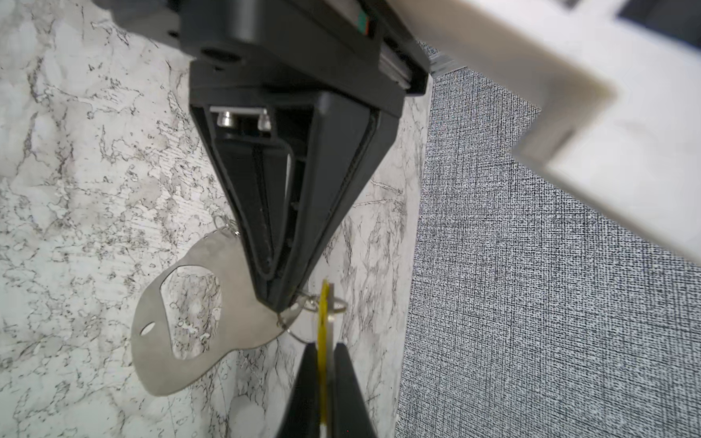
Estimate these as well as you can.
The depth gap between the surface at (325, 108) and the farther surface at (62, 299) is 13.4 cm.
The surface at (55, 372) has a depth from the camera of 19.6 cm.
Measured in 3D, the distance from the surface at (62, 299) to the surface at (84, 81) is 17.0 cm.
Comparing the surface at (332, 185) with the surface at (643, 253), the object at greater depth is the surface at (643, 253).
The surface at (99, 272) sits 21.5 cm from the camera.
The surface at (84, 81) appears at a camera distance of 20.3 cm.
